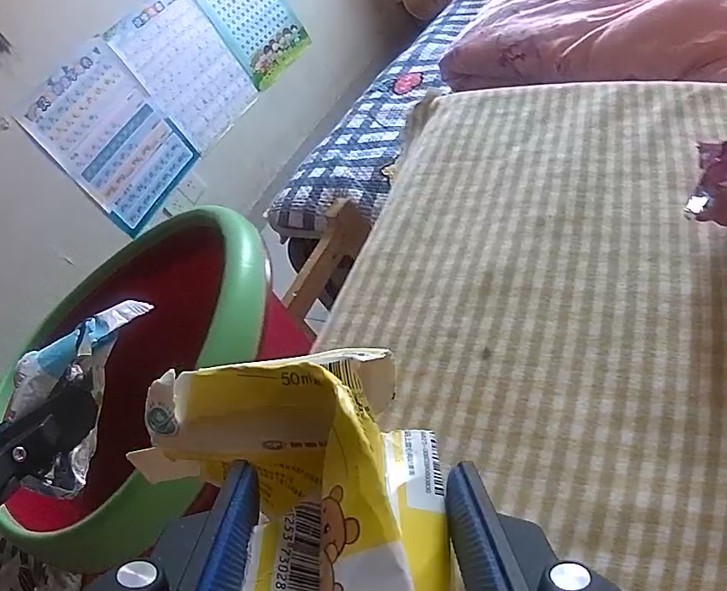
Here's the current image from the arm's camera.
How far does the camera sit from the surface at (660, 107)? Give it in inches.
11.2
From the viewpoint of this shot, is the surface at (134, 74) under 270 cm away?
Yes.
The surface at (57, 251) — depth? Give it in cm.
140.6
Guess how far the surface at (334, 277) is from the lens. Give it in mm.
923
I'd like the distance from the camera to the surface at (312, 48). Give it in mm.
2140
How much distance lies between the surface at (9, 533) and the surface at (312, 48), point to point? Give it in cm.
227.4
